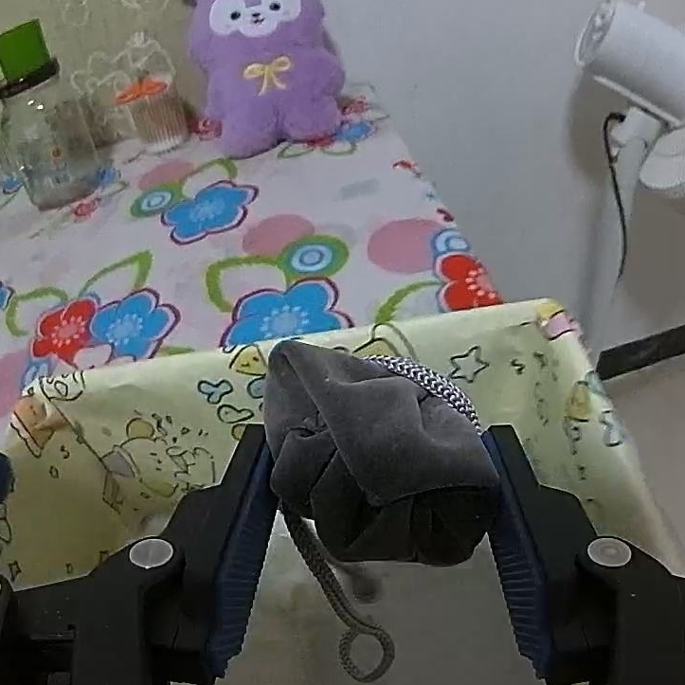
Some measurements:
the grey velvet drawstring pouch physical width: 1.6 in.
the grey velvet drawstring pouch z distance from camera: 3.8 in.
